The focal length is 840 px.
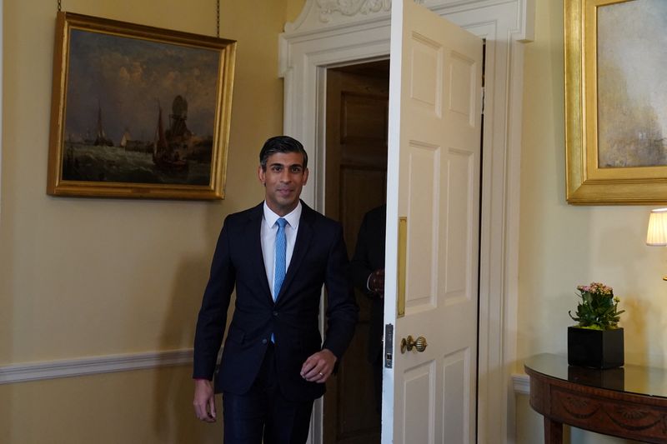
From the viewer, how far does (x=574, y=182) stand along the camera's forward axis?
385 centimetres

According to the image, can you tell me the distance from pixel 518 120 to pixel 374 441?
7.95 feet

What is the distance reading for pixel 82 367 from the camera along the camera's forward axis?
4203 millimetres

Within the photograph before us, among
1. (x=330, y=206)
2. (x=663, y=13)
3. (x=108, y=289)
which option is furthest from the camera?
(x=330, y=206)

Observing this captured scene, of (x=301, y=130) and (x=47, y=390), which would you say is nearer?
(x=47, y=390)

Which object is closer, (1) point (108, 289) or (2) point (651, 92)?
(2) point (651, 92)

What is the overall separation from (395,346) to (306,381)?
529 mm

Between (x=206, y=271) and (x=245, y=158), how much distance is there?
71cm

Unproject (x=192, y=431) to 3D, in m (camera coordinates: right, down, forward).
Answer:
(-0.78, 1.16, 4.64)

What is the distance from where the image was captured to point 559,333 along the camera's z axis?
12.9ft

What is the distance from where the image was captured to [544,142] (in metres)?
4.00

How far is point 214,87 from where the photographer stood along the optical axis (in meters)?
4.56

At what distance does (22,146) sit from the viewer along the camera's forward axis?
4.00 meters

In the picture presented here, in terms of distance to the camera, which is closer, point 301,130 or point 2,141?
point 2,141

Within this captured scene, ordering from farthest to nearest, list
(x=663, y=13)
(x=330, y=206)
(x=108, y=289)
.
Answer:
(x=330, y=206), (x=108, y=289), (x=663, y=13)

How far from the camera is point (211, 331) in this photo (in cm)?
372

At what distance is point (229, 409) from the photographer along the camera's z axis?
3619 mm

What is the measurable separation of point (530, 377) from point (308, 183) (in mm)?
1915

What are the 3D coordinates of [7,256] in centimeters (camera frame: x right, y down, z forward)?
(-154, 17, 396)

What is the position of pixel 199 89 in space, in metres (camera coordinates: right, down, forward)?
(-0.72, -0.71, 4.51)

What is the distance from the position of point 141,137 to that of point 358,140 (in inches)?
58.1

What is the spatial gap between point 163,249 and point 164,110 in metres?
0.74

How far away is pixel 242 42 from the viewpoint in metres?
4.85
